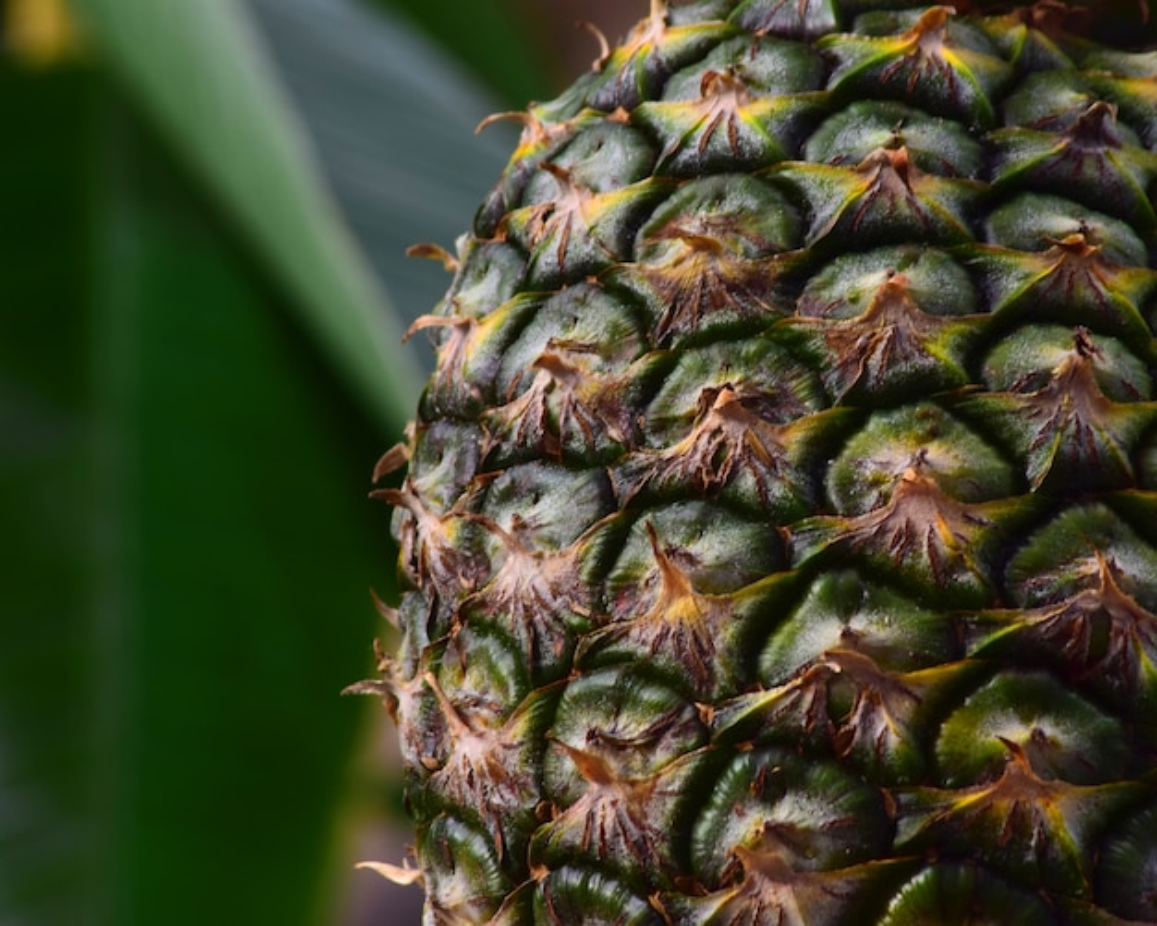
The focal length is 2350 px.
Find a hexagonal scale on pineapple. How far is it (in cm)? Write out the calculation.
Pixel: (1015, 825)
Endpoints: (897, 819), (1143, 793)
Size in the image = √((1143 - 897)² + (819 - 793)²) = 247 px
Actual size ≈ 2.7 cm
Distance from the camera = focal length · actual size / size in the image = 2350 · 2.7 / 247 = 25.7 cm
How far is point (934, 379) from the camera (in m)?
0.271
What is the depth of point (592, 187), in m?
0.296
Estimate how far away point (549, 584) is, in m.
0.278
